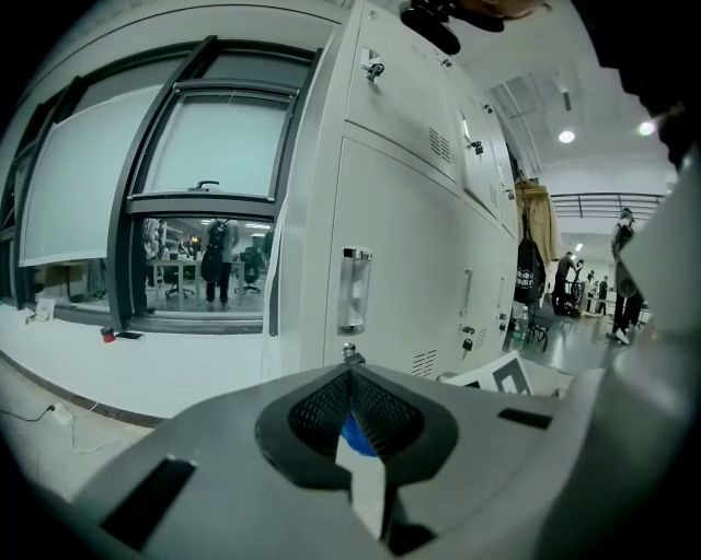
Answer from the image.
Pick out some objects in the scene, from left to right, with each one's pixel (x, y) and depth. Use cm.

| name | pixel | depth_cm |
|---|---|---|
| black backpack | [211, 261] | 75.6 |
| office chair | [252, 259] | 84.3 |
| white metal locker | [411, 225] | 23.3 |
| white metal locker | [482, 235] | 34.8 |

